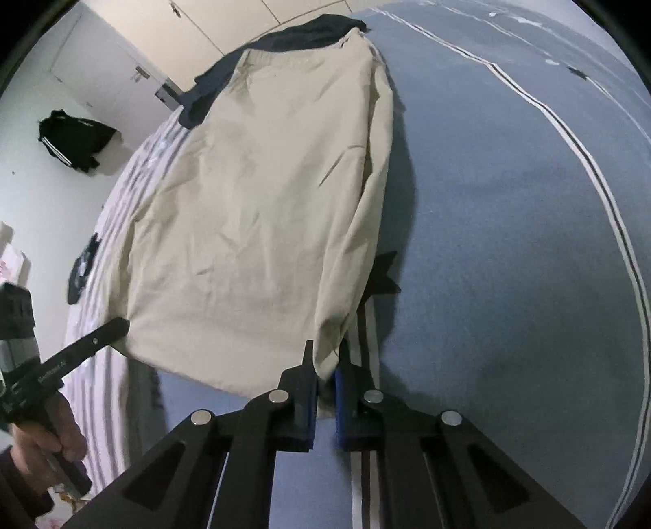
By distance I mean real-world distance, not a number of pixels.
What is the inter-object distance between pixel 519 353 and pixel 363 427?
81mm

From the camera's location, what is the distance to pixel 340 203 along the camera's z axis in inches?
5.05

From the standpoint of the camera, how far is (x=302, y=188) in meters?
0.155

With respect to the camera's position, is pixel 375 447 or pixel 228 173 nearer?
pixel 375 447

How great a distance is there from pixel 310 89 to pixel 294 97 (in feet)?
0.060

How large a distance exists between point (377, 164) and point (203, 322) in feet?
0.499

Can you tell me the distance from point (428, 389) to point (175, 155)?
567 mm

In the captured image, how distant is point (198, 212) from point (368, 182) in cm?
15.6

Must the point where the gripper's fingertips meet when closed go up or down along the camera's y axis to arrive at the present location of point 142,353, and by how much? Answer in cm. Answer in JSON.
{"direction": "down", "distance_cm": 2.8}

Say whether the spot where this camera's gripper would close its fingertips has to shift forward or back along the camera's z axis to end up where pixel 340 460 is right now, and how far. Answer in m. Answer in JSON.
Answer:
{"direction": "back", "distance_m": 0.026}

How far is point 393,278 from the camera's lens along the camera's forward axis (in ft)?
0.419

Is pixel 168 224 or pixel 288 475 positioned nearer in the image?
pixel 288 475

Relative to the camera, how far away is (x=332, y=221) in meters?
0.137

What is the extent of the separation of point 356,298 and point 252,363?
7.3 centimetres

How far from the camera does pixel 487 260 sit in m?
0.108

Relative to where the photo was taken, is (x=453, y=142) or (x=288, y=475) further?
(x=453, y=142)

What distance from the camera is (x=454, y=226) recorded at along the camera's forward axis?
122mm

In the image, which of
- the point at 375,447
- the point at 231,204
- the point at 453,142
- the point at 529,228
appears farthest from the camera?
the point at 231,204

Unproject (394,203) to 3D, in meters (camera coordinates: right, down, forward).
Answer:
(0.042, -0.046, 0.143)

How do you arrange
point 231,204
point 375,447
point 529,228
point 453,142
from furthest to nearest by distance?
1. point 231,204
2. point 453,142
3. point 529,228
4. point 375,447

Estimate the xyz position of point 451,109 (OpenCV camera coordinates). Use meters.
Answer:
(0.104, -0.139, 0.151)

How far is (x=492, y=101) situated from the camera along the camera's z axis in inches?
5.41

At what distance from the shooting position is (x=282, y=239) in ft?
0.485

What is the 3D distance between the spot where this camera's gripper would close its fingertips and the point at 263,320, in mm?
41

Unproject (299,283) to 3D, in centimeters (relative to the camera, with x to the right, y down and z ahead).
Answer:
(-1.4, 0.2, 13.8)

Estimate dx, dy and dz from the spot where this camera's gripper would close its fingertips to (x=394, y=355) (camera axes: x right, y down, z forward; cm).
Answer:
(3.2, 0.0, -1.5)

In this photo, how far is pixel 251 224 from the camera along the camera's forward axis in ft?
0.534
